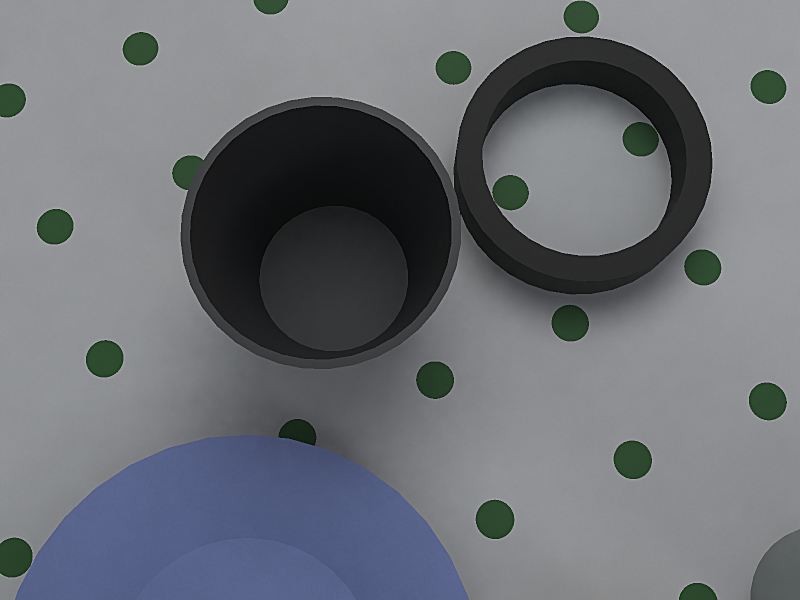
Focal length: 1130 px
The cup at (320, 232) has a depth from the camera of 0.435 m.
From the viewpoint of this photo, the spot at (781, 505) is 0.420 m away.
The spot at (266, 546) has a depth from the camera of 0.413 m.
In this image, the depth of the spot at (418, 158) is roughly 0.372 m.
